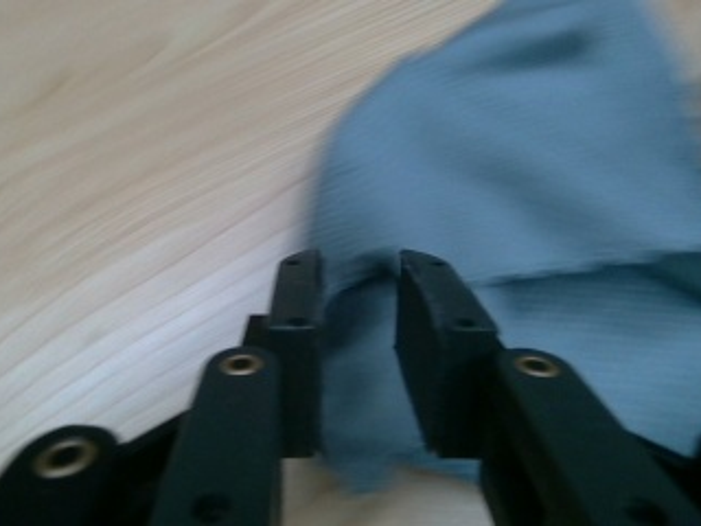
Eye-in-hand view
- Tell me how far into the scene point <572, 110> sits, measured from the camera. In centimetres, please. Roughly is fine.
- 19 centimetres
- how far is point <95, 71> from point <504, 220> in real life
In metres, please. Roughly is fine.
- 0.17 metres
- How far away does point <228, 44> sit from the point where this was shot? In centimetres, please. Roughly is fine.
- 20 centimetres
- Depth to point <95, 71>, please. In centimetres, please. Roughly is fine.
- 19 centimetres
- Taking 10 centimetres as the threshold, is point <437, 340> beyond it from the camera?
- no
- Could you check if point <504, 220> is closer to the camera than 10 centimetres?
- no
